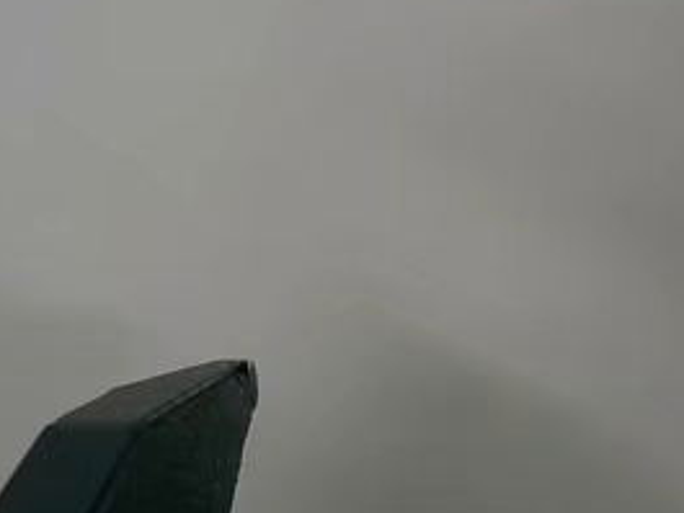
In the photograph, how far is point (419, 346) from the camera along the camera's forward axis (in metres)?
0.134

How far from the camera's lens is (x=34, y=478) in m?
0.073

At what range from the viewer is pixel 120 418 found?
8.0cm

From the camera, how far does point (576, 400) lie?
5.03 inches

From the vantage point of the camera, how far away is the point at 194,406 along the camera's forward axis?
8.7 centimetres

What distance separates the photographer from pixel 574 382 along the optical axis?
0.130m
